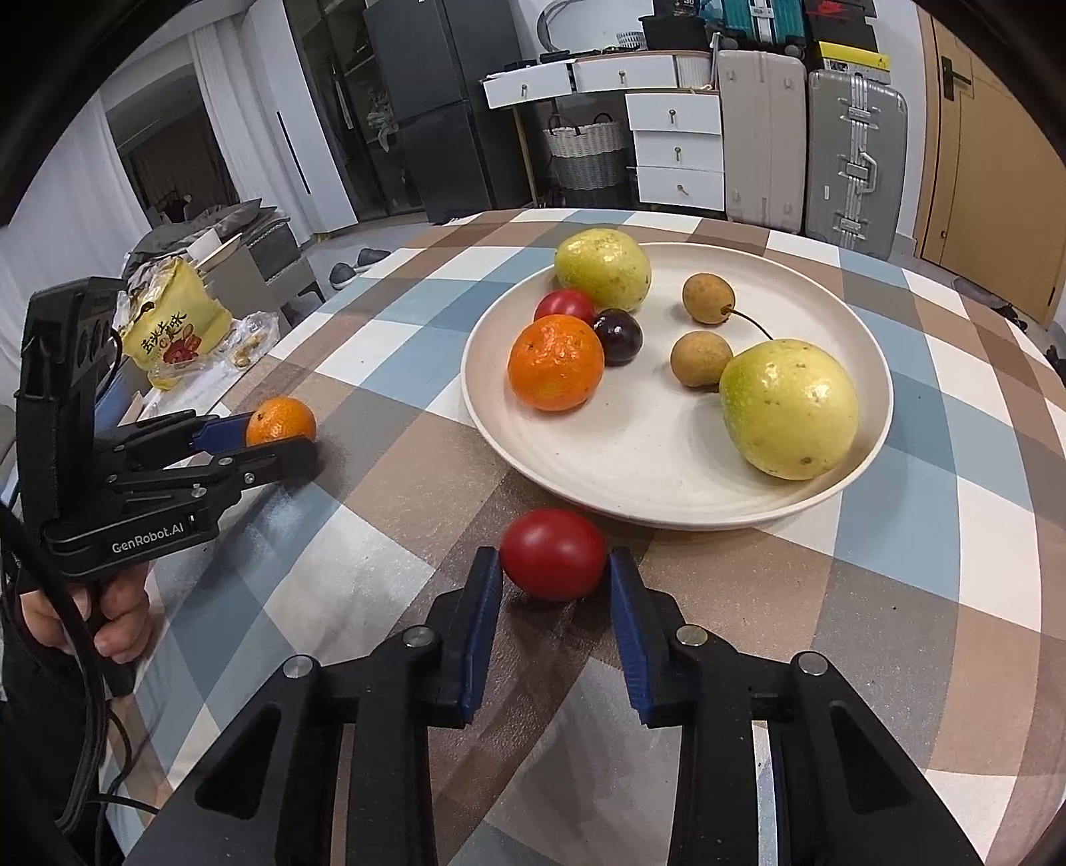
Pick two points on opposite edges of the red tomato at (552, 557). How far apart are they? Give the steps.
True size ≈ 2.9 cm
Endpoints: (545, 600), (561, 509)
Size in the image = √((561 - 545)² + (600 - 509)²) = 92 px
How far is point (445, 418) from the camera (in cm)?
20.9
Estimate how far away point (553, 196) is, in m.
1.760
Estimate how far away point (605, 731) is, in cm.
10.8
